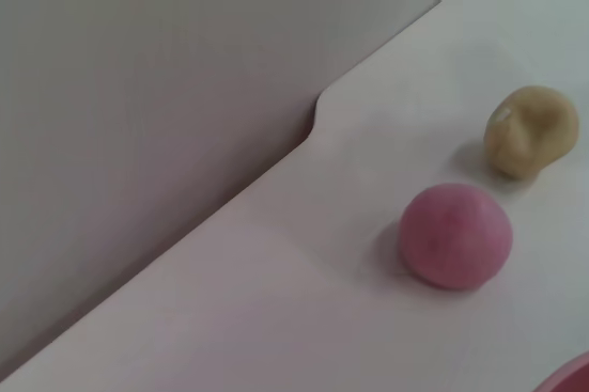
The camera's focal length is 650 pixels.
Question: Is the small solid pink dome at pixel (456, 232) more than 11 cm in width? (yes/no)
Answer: no

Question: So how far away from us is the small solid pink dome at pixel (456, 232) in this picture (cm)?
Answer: 36.5

